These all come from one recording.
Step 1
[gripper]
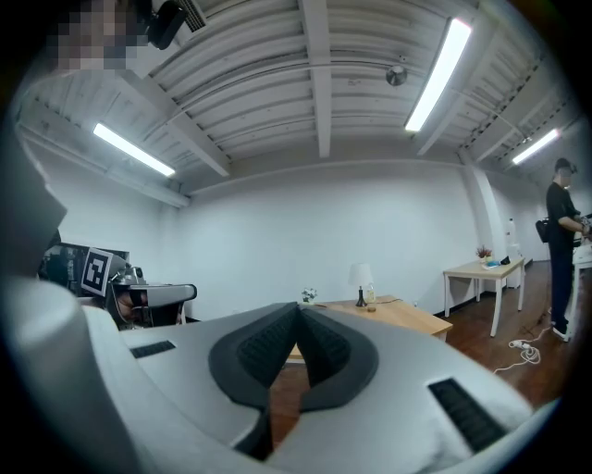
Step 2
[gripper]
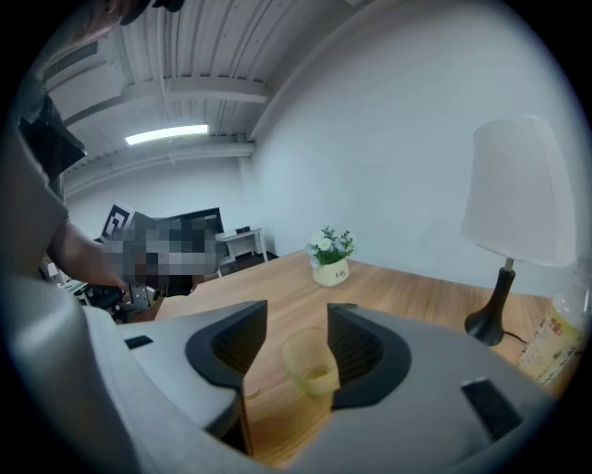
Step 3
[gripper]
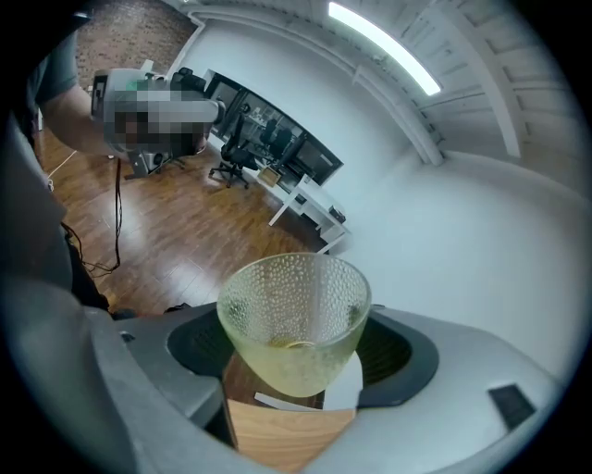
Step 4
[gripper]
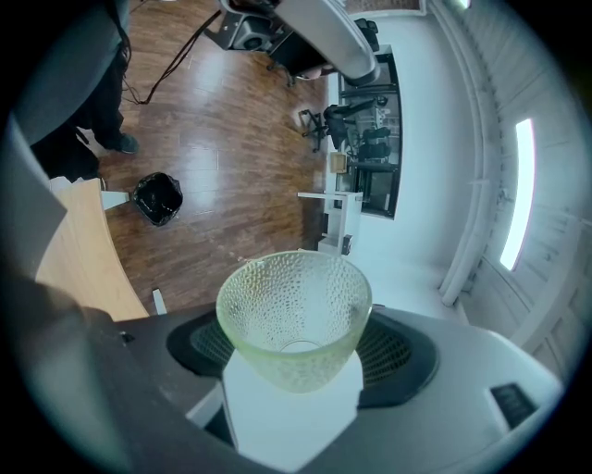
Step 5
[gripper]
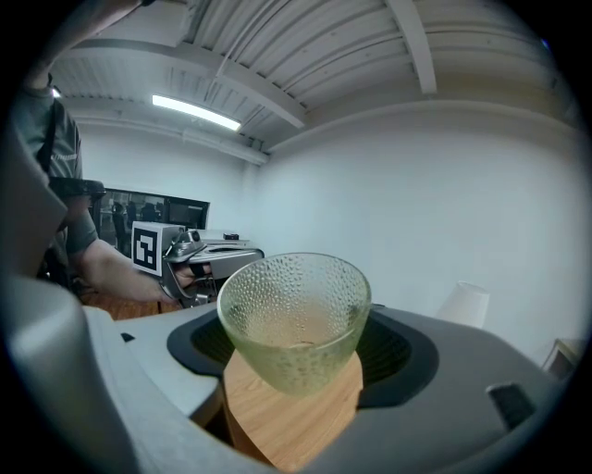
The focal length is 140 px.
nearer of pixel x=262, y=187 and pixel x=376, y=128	pixel x=376, y=128
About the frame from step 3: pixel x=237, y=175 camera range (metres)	2.02
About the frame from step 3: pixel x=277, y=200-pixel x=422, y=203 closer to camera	pixel x=422, y=203
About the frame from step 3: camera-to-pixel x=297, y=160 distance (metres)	2.51
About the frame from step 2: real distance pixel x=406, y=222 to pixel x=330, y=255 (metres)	0.68
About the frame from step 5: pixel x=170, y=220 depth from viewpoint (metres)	2.27
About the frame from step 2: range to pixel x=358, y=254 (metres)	1.12
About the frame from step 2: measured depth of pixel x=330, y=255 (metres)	0.40
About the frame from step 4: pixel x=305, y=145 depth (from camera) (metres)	1.79
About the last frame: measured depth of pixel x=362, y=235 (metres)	1.19
